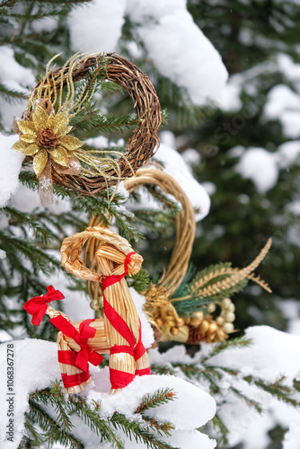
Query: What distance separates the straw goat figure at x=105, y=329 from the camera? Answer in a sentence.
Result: It's roughly 44.2 cm from the lens.
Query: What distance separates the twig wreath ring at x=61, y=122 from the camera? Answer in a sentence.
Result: It's roughly 43.8 cm from the lens.
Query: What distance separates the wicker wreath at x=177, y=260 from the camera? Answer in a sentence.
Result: It's roughly 56.3 cm from the lens.
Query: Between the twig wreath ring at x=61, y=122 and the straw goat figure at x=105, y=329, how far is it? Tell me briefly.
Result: About 14.2 cm apart.
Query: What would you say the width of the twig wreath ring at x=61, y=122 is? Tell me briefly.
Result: Something like 9.8 cm.
